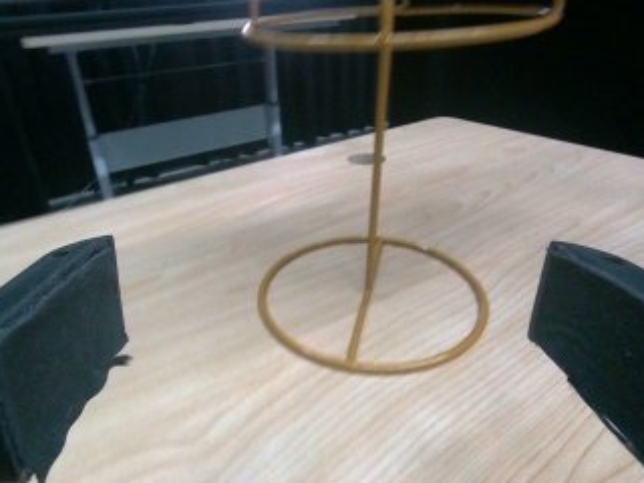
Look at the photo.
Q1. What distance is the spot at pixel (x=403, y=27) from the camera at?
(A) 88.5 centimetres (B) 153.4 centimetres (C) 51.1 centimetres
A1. B

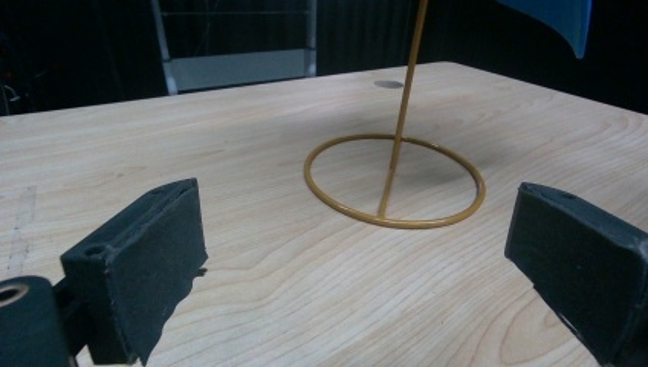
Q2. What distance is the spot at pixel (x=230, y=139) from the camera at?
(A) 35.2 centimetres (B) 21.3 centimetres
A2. A

